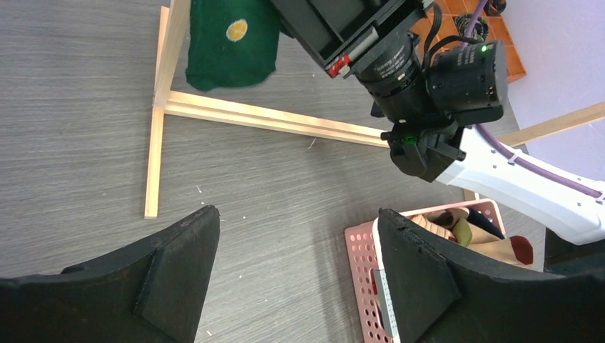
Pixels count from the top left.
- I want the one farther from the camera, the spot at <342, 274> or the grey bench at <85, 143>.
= spot at <342, 274>
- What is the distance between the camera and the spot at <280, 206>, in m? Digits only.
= 0.428
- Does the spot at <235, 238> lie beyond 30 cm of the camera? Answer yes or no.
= yes
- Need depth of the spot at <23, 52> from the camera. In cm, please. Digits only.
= 32.9
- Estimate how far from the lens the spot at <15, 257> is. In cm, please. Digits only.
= 28.5
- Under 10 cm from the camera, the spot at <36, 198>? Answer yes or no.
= no
